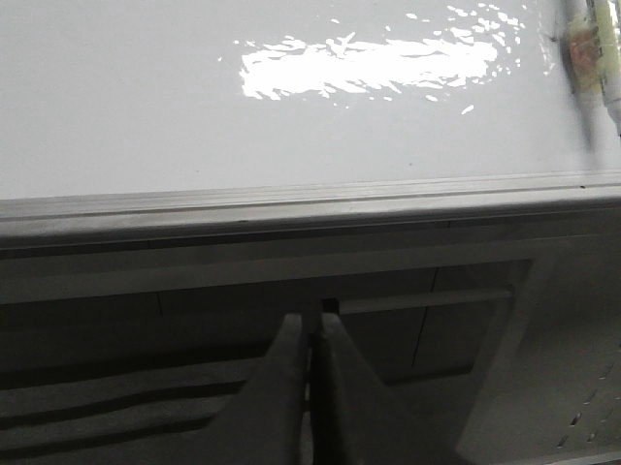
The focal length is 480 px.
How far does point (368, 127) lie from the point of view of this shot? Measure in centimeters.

25.6

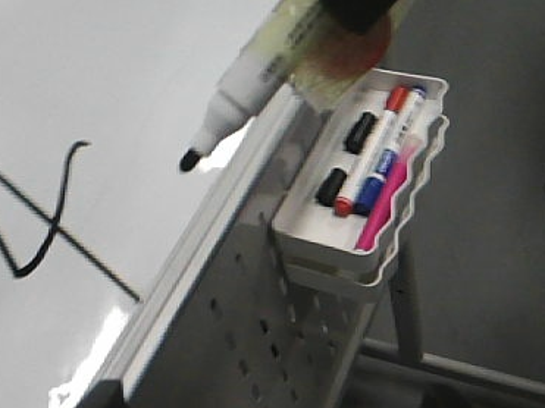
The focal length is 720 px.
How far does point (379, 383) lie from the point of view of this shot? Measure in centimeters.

122.0

